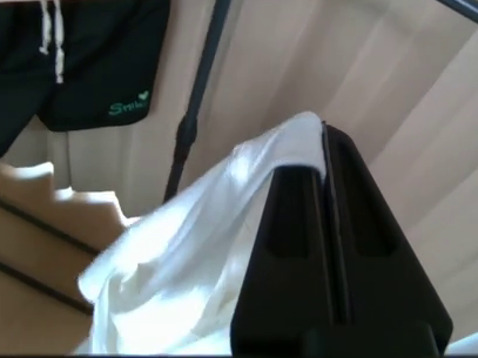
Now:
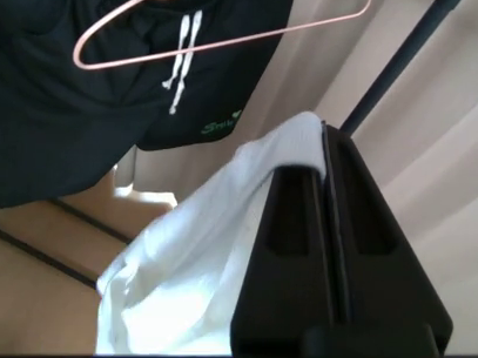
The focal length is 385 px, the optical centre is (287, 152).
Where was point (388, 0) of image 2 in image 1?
out of view
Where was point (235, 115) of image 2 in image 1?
[142, 97]
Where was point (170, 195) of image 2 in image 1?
[112, 194]
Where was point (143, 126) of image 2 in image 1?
[36, 98]
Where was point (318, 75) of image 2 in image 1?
[220, 55]
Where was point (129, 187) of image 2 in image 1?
[69, 187]
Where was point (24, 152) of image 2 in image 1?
out of view
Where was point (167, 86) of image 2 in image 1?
[44, 51]
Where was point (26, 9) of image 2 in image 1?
out of view
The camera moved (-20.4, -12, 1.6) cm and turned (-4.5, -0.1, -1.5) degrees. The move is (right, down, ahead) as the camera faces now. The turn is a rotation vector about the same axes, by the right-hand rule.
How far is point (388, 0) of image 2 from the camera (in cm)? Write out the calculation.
Match in image 1: out of view, so can't triangulate
Depth by eye ≈ 64.4 cm
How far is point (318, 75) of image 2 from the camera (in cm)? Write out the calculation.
Match in image 1: (220, 55)
Lens distortion: small
Corrected for the turn = (220, 55) rotated by (4.5, 0.1, 1.5) degrees = (222, 20)
Shift in x = 222 - 318 = -96 px
Pixels from centre = 222 - 287 = -65 px
Depth = (focal length × move right - pixels from centre × move ahead) / shift = (385 × (-20.4) - (-65) × 1.6) / (-96) = (-7854 - (-104)) / (-96) = -7750 / (-96) = 80.7 cm
